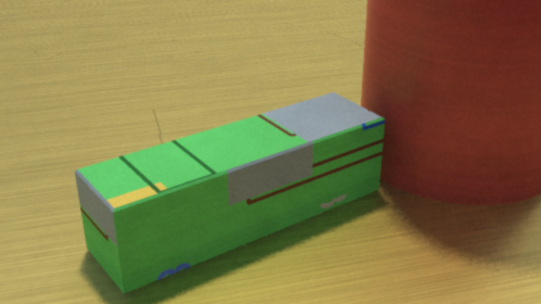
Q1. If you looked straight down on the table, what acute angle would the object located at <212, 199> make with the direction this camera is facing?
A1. approximately 55°

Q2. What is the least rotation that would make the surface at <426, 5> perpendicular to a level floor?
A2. approximately 0°

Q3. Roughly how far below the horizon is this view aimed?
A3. approximately 28°

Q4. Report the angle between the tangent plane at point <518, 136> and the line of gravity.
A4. approximately 0°

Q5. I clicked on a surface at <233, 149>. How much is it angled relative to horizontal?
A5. approximately 0°

